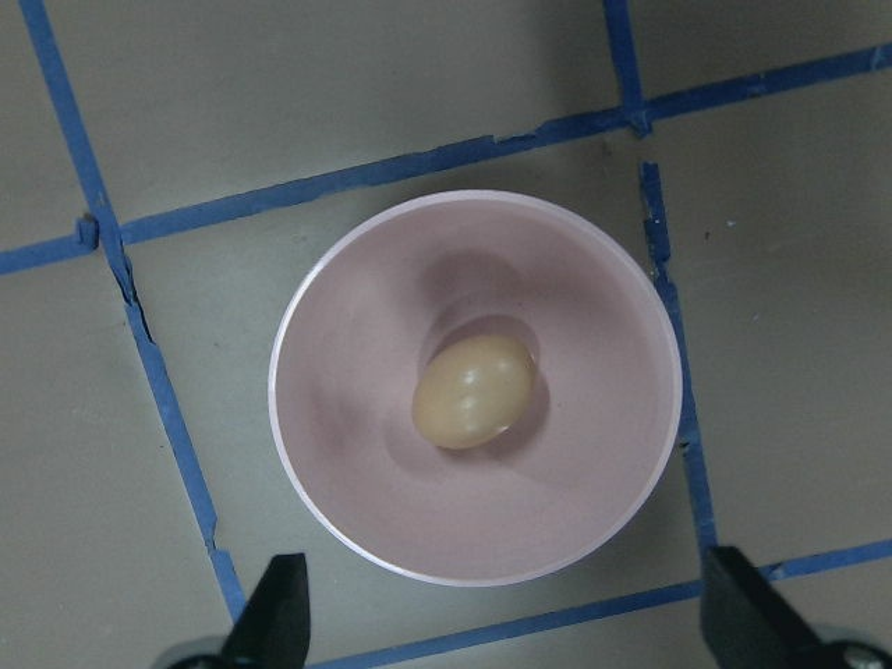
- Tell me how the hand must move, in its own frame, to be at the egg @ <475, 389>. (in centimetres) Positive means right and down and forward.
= (-0.2, -2.7, 9.7)
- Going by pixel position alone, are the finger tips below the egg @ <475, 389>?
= Yes.
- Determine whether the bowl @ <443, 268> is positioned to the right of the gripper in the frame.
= No.
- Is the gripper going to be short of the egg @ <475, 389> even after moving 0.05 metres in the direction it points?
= Yes.
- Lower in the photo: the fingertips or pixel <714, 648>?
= Pixel <714, 648>.
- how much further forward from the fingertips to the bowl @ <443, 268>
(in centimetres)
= 11.2
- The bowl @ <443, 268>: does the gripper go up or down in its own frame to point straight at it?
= up
